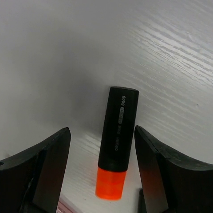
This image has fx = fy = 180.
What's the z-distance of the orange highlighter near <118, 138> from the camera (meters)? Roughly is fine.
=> 0.14 meters.
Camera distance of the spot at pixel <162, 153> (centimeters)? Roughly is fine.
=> 9 centimeters.
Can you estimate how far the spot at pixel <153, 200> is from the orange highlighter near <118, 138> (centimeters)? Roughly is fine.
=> 6 centimeters.
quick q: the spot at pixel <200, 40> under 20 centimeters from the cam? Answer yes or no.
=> Yes.
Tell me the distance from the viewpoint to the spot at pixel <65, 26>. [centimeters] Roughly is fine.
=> 13 centimeters.
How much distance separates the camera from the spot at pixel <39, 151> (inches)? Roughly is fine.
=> 4 inches.
